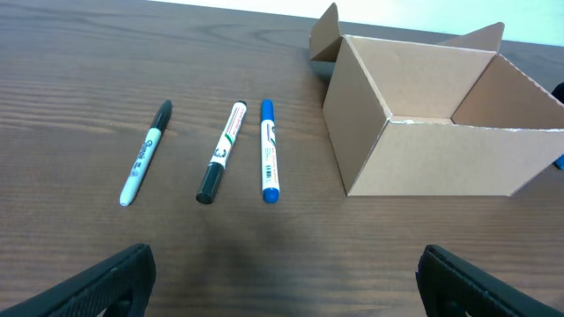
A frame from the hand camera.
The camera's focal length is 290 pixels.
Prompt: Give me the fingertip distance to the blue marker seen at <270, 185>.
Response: It's 16 centimetres.

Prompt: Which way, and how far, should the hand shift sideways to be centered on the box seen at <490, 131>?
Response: Roughly 16 centimetres to the right for the box.

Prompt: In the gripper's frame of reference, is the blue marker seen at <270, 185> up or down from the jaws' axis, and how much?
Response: Go 6 centimetres down.

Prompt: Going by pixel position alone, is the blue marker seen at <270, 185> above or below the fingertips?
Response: The blue marker seen at <270, 185> appears above the fingertips in the photo.

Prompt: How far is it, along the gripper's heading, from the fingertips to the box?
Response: Something like 14 centimetres.

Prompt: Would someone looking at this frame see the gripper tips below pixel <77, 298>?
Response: No.

